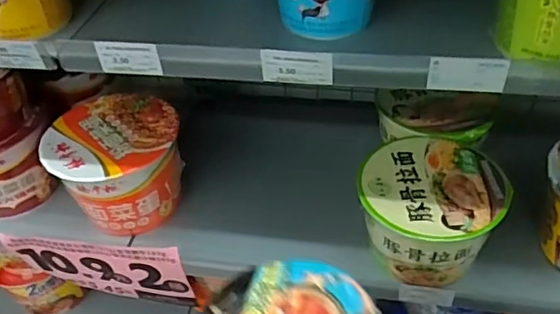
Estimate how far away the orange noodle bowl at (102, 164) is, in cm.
62.5
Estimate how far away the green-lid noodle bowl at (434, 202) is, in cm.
55.0
